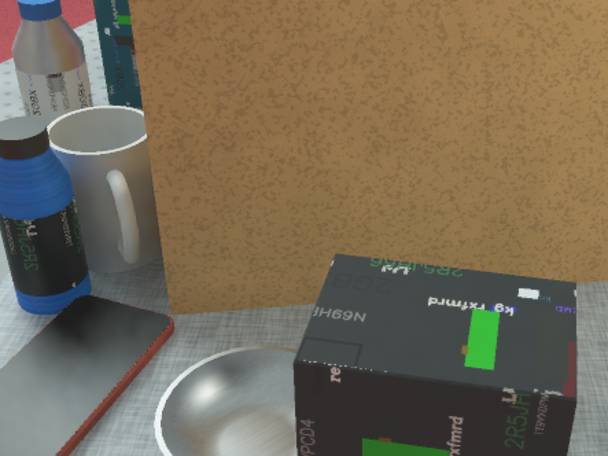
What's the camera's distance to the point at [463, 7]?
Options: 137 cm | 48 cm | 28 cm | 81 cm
48 cm
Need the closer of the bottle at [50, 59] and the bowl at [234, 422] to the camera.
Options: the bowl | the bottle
the bowl
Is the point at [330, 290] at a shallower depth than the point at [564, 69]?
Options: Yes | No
Yes
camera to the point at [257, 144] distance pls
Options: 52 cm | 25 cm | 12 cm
52 cm
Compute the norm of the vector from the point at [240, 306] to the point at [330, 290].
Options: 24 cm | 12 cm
24 cm
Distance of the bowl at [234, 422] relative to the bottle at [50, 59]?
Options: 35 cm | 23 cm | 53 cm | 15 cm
35 cm
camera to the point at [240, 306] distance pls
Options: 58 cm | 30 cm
58 cm
